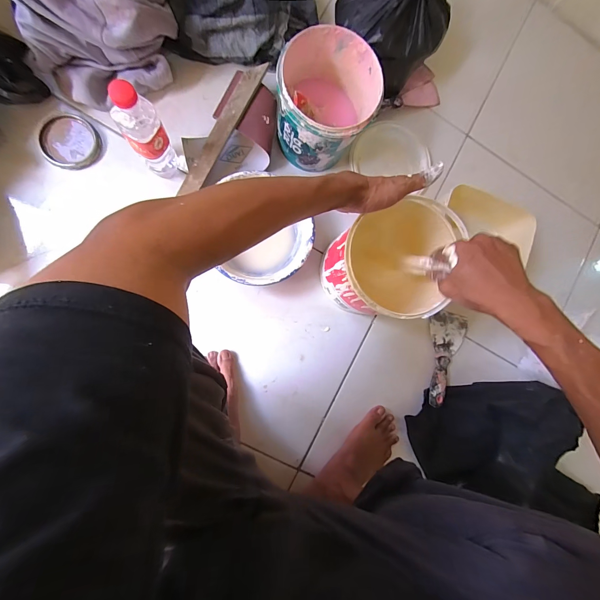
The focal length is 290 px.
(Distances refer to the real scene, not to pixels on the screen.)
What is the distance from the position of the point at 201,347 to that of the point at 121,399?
0.433m

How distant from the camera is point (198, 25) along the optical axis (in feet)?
1.650

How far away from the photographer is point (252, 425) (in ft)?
1.826

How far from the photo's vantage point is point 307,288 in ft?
1.938

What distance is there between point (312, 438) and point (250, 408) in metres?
0.136

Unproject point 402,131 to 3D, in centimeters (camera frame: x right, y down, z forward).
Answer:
(22.0, -36.1, 62.4)

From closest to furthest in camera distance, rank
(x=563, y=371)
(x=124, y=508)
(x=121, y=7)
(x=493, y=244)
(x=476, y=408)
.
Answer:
1. (x=124, y=508)
2. (x=563, y=371)
3. (x=493, y=244)
4. (x=121, y=7)
5. (x=476, y=408)

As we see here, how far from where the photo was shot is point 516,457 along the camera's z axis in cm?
51.8

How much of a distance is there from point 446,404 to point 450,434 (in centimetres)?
5.9

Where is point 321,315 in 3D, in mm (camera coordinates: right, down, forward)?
(45, 33, 591)

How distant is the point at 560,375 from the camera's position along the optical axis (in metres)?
0.294

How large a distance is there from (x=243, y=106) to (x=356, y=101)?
0.673 ft

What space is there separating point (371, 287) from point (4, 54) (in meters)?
0.707

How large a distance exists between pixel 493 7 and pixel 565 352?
2.607 ft

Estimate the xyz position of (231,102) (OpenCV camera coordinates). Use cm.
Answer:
(-12.5, -35.7, 52.7)

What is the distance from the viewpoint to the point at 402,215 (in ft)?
1.683

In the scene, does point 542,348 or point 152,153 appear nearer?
point 542,348

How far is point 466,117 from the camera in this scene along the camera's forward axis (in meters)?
0.655

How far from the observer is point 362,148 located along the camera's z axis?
23.85 inches

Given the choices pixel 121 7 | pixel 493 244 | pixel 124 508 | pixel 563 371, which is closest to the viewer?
pixel 124 508

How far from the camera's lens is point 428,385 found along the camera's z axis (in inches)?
24.06

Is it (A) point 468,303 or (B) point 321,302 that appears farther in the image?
(B) point 321,302

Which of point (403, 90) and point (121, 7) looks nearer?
point (121, 7)
